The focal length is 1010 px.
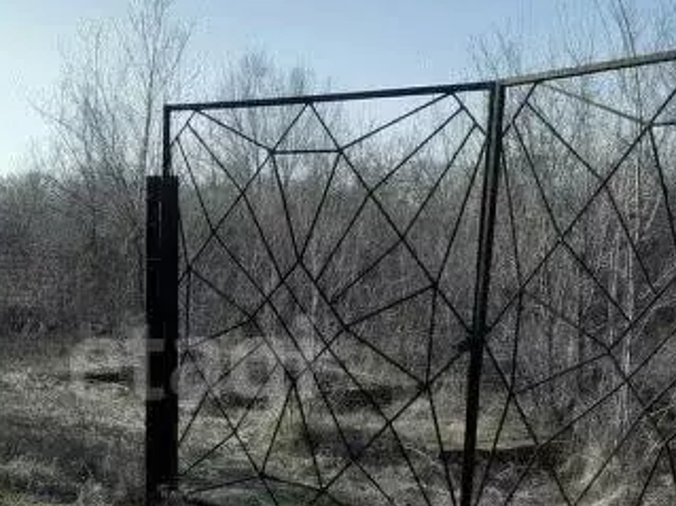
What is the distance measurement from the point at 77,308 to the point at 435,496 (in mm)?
8750

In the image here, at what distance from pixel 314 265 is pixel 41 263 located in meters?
5.15

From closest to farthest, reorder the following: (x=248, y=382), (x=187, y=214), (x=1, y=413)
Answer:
(x=1, y=413), (x=248, y=382), (x=187, y=214)

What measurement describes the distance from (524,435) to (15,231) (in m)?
9.29

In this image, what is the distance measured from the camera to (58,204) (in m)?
16.3

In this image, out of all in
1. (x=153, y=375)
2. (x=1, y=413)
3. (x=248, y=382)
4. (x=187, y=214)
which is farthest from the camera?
(x=187, y=214)

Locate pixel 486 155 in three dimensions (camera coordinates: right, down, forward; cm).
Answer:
(62, -40, 452)

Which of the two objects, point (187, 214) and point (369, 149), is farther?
point (187, 214)

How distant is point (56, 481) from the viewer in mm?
6091

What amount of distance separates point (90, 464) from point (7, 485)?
0.80m

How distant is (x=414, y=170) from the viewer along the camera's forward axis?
11295mm

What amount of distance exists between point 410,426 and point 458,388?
1.81 metres

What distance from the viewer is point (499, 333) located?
403 inches

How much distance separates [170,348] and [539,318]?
454cm

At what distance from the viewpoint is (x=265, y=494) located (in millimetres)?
6621

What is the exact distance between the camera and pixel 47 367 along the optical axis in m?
12.8

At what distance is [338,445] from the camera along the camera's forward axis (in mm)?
8246

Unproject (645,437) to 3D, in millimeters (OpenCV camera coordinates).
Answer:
(2398, 1471, 8260)

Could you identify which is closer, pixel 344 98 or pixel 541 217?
pixel 344 98

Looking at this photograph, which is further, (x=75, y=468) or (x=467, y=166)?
(x=467, y=166)

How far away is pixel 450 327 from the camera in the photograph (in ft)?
40.0

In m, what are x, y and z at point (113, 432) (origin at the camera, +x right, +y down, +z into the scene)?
(-1.92, 1.54, 8.41)

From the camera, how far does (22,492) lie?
5809 millimetres
